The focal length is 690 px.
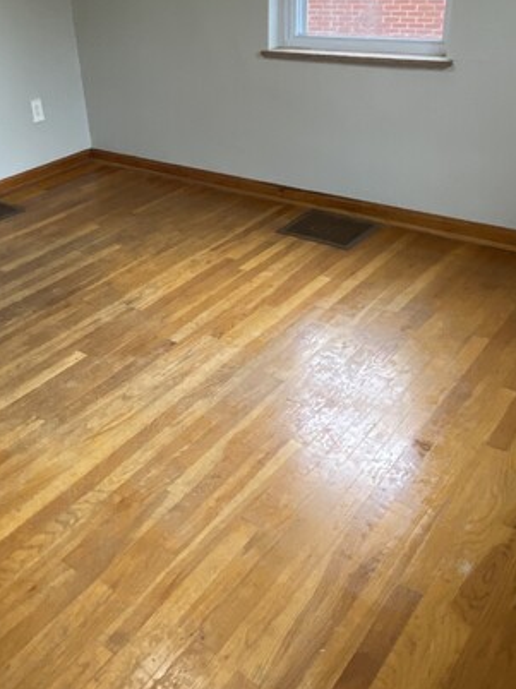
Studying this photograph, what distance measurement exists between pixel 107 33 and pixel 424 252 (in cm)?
233

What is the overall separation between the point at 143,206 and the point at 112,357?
1.50m

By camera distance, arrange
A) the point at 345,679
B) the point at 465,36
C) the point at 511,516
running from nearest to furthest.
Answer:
the point at 345,679 < the point at 511,516 < the point at 465,36

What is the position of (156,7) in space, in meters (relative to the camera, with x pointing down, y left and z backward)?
(-1.88, 0.57, -3.63)

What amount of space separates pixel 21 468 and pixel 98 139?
299cm

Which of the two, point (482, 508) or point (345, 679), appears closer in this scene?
point (345, 679)

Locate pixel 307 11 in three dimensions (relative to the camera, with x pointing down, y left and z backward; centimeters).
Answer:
(-165, -24, -330)

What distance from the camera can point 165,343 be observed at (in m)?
2.55

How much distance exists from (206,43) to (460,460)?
2.61 metres

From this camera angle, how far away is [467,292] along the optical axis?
2830 mm

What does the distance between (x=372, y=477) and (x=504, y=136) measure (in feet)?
5.71

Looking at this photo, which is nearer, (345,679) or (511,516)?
(345,679)

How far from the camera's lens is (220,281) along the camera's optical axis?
2.94 metres

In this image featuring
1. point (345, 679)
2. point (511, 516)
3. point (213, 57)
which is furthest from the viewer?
point (213, 57)

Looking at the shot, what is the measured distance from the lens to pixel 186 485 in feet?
6.35

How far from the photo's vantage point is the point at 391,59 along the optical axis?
3032 millimetres

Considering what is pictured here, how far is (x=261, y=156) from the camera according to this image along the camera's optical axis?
3689mm

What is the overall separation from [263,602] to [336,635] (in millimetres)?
174

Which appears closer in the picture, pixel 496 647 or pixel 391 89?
pixel 496 647

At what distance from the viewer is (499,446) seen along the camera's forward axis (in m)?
2.07

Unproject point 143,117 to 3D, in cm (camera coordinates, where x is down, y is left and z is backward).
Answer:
(-140, 71, -405)

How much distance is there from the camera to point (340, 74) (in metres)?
3.23

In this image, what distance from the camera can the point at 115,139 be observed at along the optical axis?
4.29 meters
